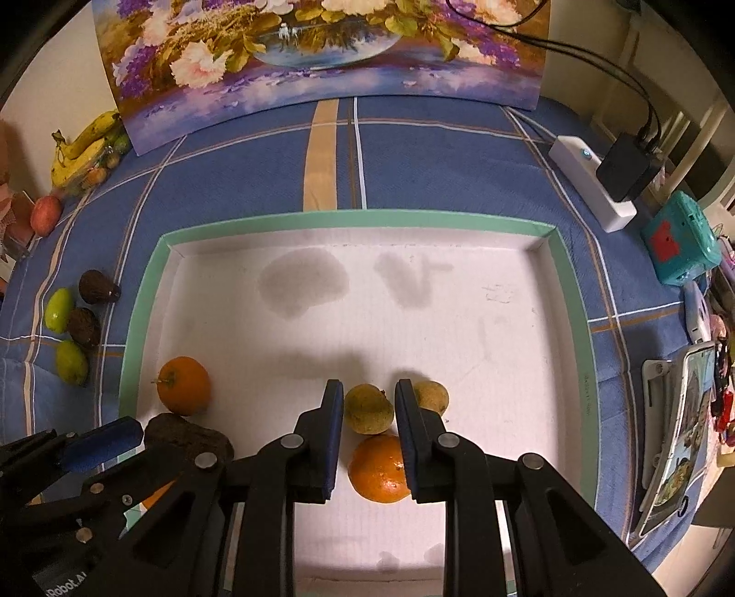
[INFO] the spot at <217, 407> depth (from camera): 5.9 in.
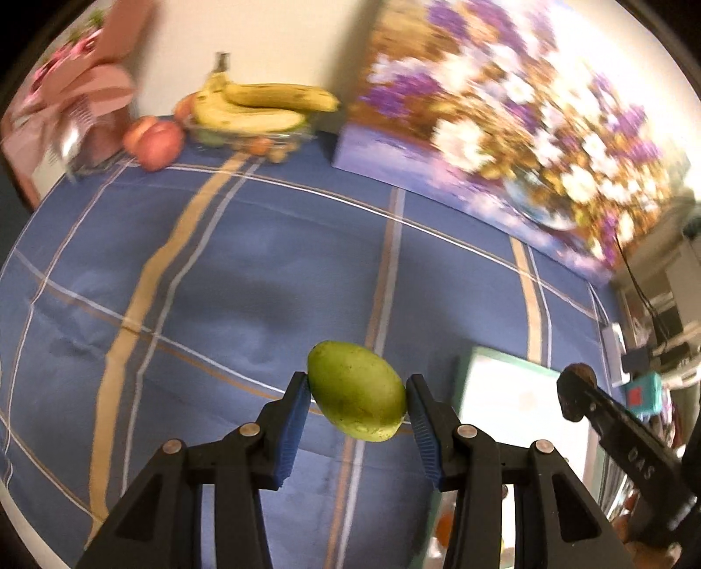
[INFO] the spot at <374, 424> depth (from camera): 4.0 in.
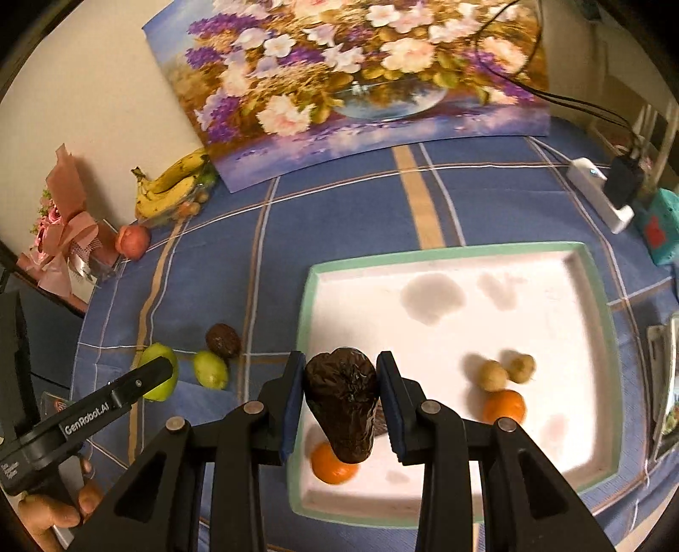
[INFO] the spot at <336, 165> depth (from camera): 14.3 in.
